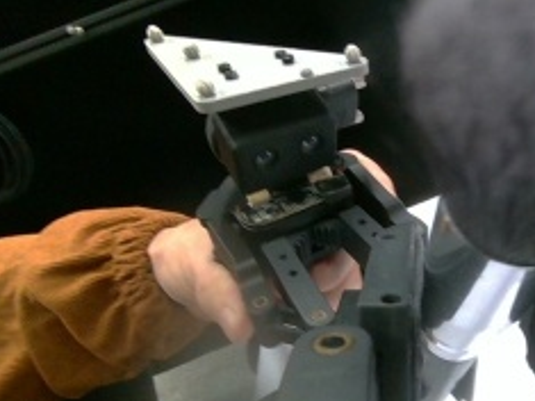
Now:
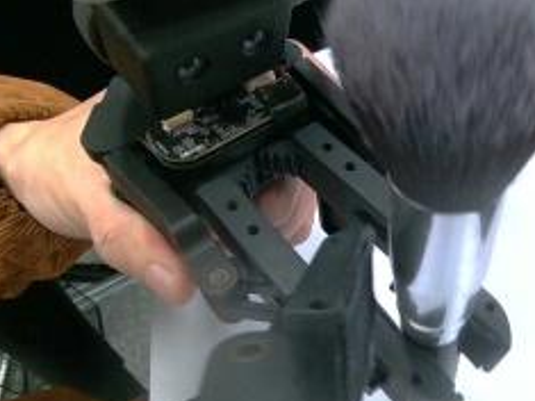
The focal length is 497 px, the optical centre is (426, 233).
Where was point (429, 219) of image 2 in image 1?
moved
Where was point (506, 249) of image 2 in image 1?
out of view
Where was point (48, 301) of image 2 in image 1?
out of view
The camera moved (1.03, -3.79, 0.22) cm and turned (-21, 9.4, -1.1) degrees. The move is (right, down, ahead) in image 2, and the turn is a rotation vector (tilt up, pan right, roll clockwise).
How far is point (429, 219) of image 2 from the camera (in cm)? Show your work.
Match in image 1: it moved, so can't triangulate
Depth: about 8.2 cm
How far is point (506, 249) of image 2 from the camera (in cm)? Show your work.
Match in image 1: out of view, so can't triangulate
Depth: about 26.4 cm
